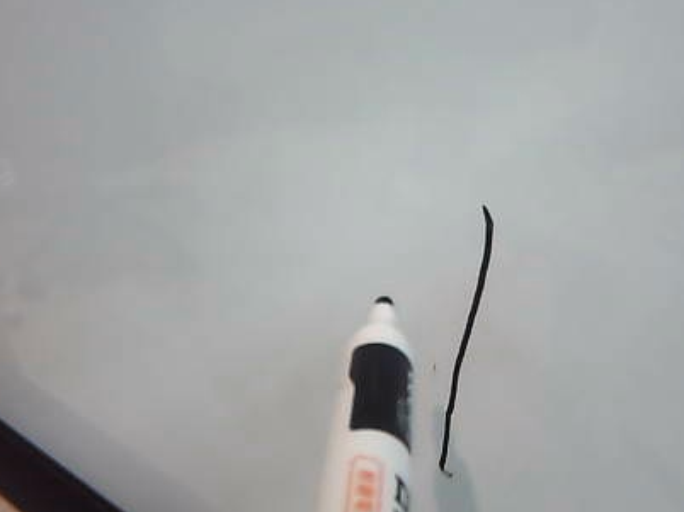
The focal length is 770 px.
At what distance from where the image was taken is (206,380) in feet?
1.298

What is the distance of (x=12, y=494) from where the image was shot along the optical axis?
1.709ft

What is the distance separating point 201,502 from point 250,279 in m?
0.151

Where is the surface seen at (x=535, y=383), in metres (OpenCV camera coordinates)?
(0.062, 0.041, 0.242)

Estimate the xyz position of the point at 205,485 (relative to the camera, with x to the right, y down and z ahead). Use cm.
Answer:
(-7.3, 12.4, 42.1)

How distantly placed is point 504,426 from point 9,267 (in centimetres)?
37.1

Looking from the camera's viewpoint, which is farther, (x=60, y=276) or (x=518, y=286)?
(x=60, y=276)

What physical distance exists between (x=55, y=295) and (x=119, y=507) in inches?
5.50

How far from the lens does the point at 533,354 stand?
9.48 inches

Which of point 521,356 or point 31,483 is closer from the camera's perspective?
point 521,356

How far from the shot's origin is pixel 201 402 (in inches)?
15.87

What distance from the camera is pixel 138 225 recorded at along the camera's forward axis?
40.2 cm

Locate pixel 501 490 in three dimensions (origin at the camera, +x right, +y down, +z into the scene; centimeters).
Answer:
(5.5, 8.2, 26.3)

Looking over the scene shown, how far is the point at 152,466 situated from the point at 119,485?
4.8 centimetres

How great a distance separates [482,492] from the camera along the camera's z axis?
271 mm

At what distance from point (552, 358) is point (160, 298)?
0.760 feet

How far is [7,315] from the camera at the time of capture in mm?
533

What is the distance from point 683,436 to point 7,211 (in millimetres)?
419

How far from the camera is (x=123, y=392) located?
456 mm

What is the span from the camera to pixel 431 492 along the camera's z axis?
0.291 meters

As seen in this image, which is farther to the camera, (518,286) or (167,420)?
(167,420)
